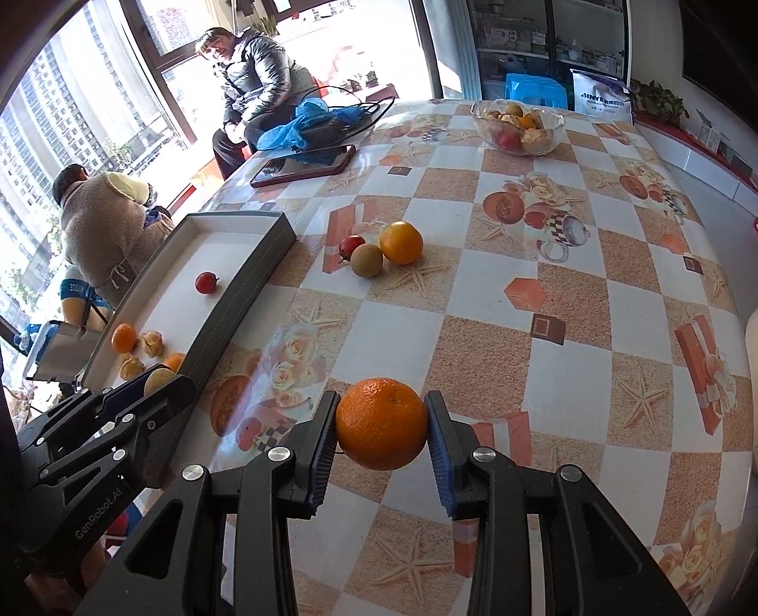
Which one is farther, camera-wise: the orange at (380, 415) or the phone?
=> phone
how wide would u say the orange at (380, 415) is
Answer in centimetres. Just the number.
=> 3.2
